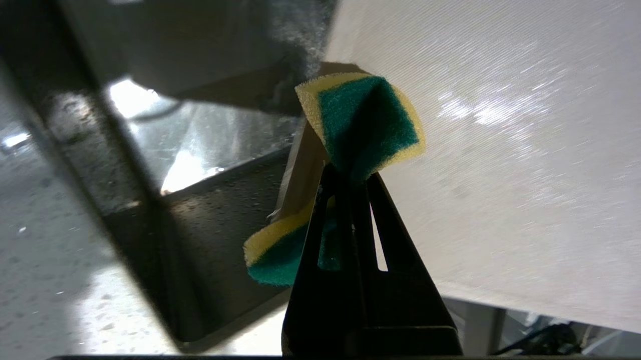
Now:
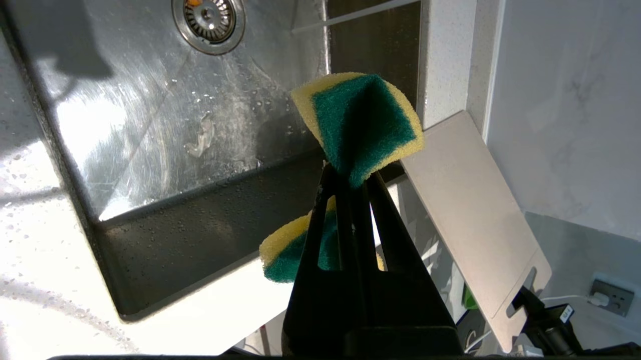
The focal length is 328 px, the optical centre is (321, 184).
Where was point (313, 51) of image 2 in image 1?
out of view
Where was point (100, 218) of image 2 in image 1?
[162, 192]
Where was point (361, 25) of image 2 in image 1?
out of view
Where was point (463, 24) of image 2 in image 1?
out of view
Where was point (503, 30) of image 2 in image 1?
out of view
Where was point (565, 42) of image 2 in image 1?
out of view
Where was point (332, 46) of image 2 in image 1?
out of view
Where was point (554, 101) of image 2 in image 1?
out of view
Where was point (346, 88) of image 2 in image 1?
moved
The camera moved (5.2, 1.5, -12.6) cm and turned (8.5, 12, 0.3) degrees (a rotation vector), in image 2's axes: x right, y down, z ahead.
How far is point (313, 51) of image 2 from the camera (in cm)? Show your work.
Match in image 1: out of view, so can't triangulate
Estimated depth ≈ 63.6 cm
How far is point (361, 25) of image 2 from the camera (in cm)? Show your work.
Match in image 1: out of view, so can't triangulate
Estimated depth ≈ 59.8 cm
